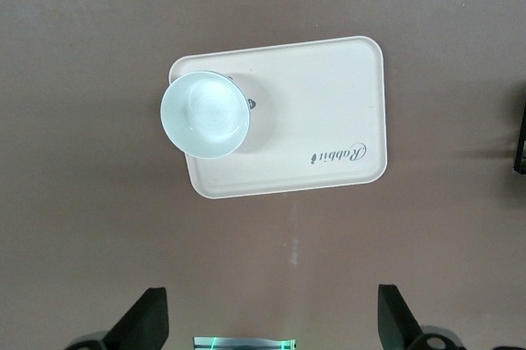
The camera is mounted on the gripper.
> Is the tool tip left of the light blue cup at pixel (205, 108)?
No
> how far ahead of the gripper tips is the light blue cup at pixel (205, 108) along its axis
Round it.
0.36 m
